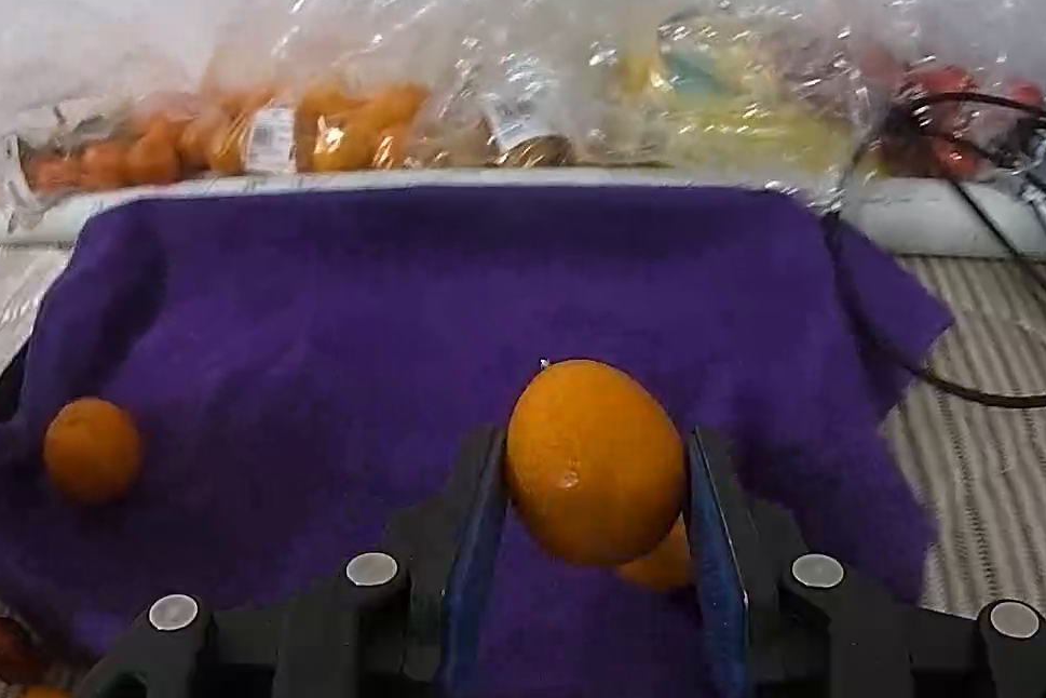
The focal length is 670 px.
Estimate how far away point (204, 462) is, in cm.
20.5
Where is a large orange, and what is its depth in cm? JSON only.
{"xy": [596, 454], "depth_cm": 10.4}
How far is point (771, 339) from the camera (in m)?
0.215
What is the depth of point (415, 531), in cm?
8.5
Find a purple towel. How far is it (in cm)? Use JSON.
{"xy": [302, 357], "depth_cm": 24.5}
